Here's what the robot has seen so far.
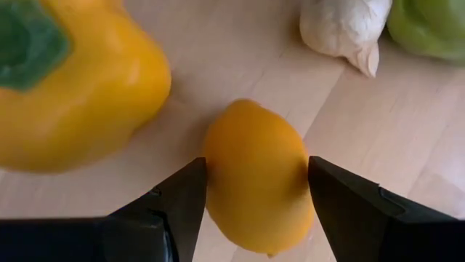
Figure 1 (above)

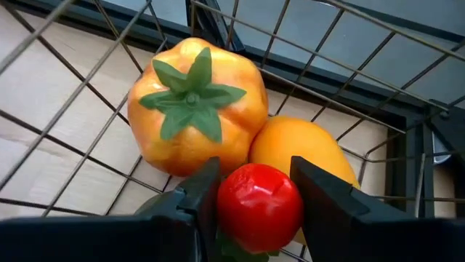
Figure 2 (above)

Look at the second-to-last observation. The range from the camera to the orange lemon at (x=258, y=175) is 0.099 m.
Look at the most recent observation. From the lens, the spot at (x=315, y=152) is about 0.126 m away.
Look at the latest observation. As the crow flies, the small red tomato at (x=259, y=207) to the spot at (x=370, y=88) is 0.160 m.
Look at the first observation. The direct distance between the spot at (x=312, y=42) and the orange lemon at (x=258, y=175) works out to 0.088 m.
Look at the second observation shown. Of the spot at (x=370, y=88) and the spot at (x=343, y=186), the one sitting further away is the spot at (x=370, y=88).
